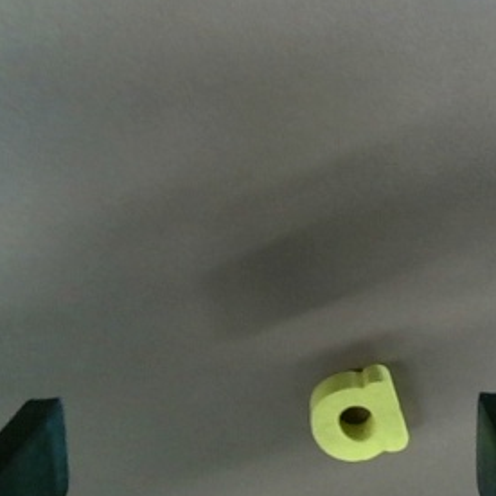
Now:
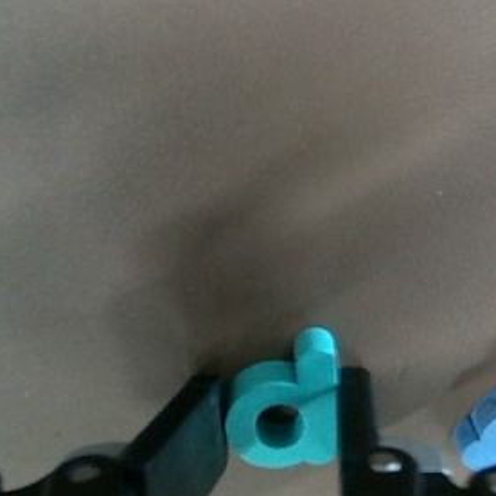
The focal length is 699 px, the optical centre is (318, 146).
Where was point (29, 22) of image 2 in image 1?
[194, 317]
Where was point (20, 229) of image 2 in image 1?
[160, 437]
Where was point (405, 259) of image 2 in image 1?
[415, 485]
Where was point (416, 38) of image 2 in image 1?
[439, 350]
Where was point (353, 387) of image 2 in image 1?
on the gripper
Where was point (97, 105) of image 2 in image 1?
[227, 368]
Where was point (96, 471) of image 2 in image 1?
on the gripper
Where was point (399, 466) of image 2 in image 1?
on the gripper
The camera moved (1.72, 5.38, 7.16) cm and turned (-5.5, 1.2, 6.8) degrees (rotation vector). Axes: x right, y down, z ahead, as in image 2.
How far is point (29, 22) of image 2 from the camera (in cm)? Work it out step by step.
Match in image 1: (194, 317)
Lens distortion: small
With the camera's turn undone = (194, 317) rotated by (5.5, -1.2, -6.8) degrees = (198, 262)
Parallax in y = 262 − 22 = 240 px
Pixels from centre = 262 − 146 = 116 px
Depth = (focal length × move down − pixels from centre × move ahead) / parallax = (699 × 5.38 − 116 × 7.16) / 240 = (3760.62 − 830.56) / 240 = 2930.06 / 240 = 12.2 cm
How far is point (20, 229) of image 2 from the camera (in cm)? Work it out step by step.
Match in image 1: (160, 437)
Lens distortion: small
With the camera's turn undone = (160, 437) rotated by (5.5, -1.2, -6.8) degrees = (181, 379)
Parallax in x = 181 − 20 = 161 px
Pixels from centre = 181 − 318 = -137 px
Depth = (focal length × move right − pixels from centre × move ahead) / parallax = (699 × 1.72 − (-137) × 7.16) / 161 = (1202.28 − (-980.92)) / 161 = 2183.2 / 161 = 13.6 cm
